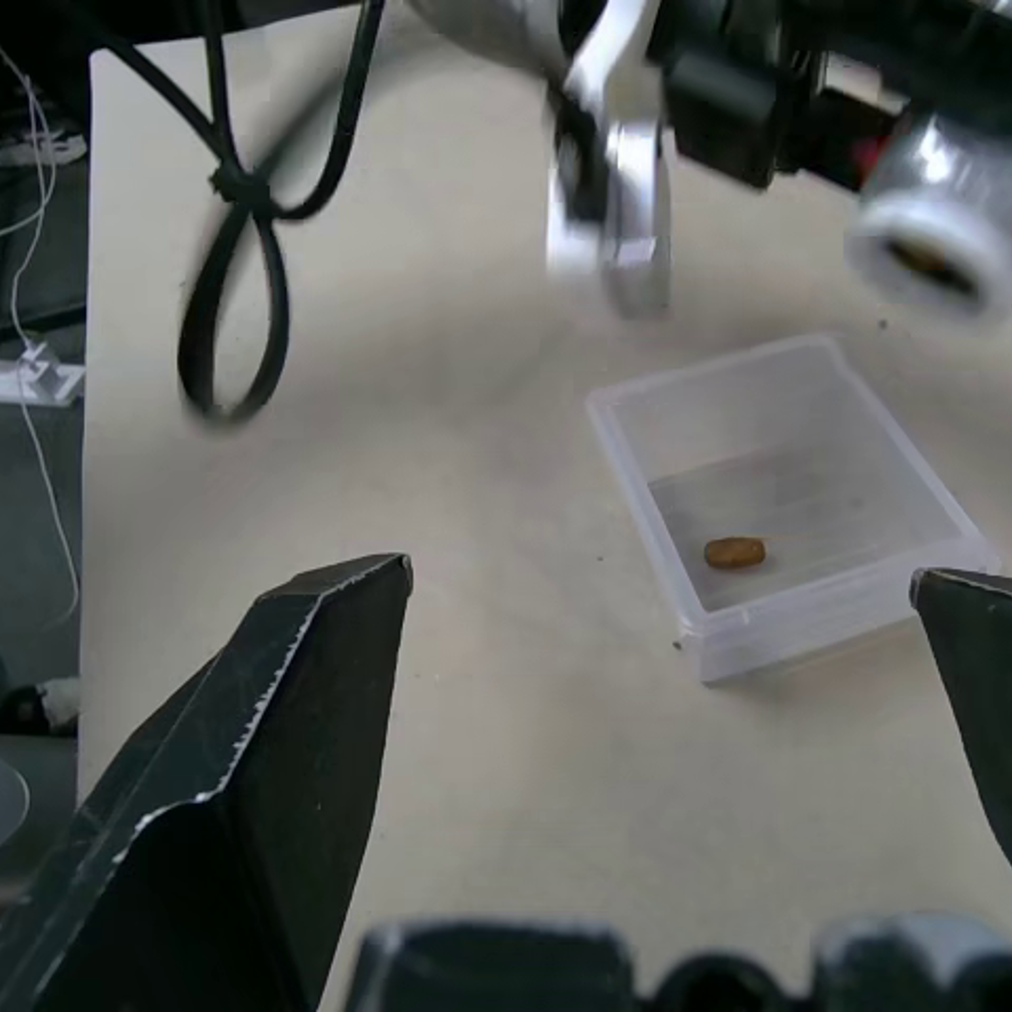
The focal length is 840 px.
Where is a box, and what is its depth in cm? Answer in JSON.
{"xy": [768, 443], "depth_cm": 30.7}
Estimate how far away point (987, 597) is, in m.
0.088
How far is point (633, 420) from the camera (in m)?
0.323
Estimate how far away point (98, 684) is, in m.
0.270
